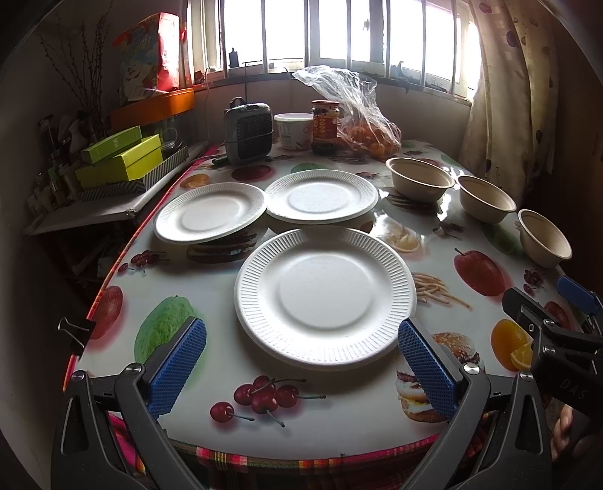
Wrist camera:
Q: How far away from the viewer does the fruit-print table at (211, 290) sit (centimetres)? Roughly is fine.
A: Approximately 23 cm.
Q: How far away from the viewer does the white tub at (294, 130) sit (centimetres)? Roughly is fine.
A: Approximately 52 cm.
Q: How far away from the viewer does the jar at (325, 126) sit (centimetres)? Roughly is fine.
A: Approximately 48 cm.
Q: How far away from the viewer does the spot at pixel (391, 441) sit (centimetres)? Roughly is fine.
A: Approximately 12 cm.
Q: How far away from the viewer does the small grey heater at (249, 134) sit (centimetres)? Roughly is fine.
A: Approximately 44 cm.
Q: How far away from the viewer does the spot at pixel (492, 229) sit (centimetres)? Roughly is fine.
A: Approximately 30 cm.
